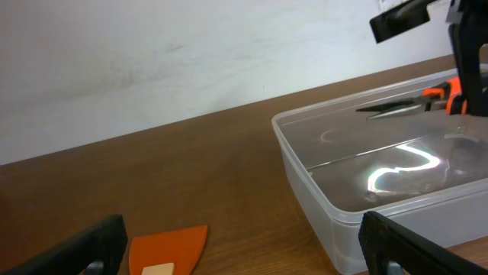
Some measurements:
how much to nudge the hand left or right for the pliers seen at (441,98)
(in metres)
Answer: Close to 0.194 m right.
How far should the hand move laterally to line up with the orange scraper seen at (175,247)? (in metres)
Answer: Should be 0.081 m left.
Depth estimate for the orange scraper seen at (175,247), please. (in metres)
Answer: Somewhere near 0.291 m.
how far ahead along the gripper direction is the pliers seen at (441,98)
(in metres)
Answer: 0.164 m forward.
